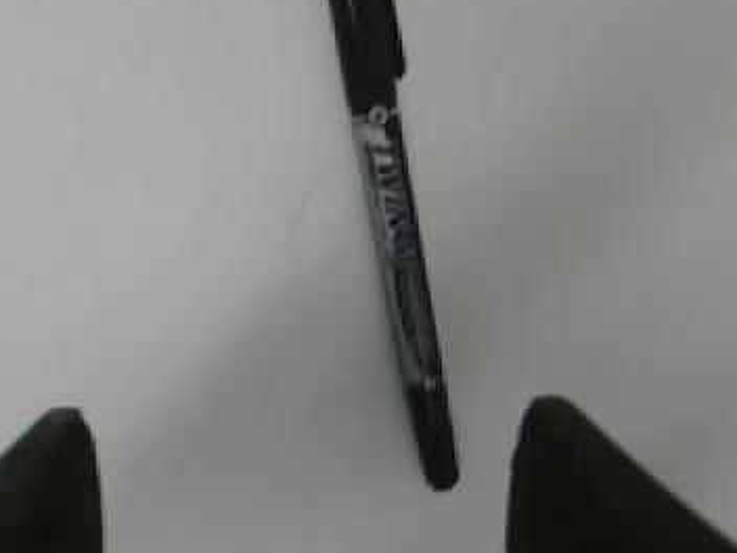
Aligning the fingers with the dark pen at 367,30, as seen in the wrist camera, takes a vertical move of 3 centimetres up.
Pointing the fingers straight at the pen barrel at 382,149 calls for a shift of 2 centimetres to the right and 0 centimetres up.
Measured against the claw, the dark pen at 367,30 lies right.
From the viewpoint of this photo, the pen barrel at 382,149 is 22 centimetres away.
